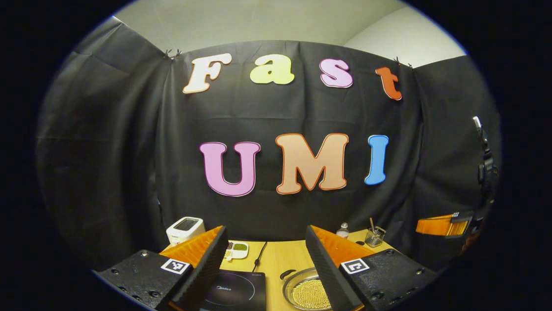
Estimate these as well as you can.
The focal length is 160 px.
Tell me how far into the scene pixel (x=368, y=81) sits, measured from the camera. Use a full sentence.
The depth of pixel (x=368, y=81) is 66.8cm.
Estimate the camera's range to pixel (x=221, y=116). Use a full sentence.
The estimated depth of pixel (x=221, y=116) from the camera is 68.2cm.
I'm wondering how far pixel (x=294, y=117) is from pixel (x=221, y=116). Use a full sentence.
The Euclidean distance from pixel (x=221, y=116) to pixel (x=294, y=117) measures 33.1cm.
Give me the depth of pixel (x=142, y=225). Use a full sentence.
From the lens, pixel (x=142, y=225) is about 53.5cm away.
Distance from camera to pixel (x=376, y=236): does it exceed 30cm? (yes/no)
yes
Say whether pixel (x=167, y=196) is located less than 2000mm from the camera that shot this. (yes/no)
yes
